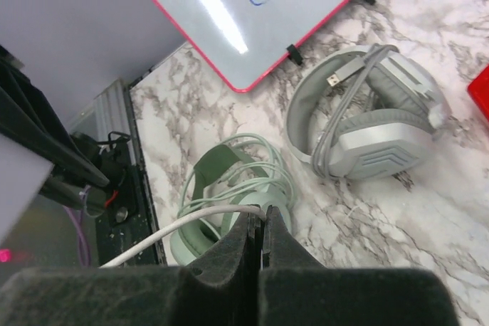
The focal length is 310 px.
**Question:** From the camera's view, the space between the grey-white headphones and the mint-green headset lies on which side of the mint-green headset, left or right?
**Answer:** right

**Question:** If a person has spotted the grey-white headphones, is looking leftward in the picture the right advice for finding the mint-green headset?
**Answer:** yes

